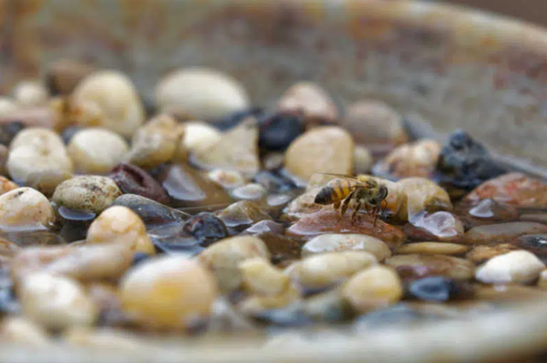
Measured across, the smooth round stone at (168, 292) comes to 1.5 cm.
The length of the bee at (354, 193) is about 1.3 cm.
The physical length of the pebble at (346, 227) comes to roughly 2.2 cm.
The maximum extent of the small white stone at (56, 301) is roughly 1.3 cm.
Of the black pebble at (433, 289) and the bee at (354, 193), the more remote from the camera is the bee.
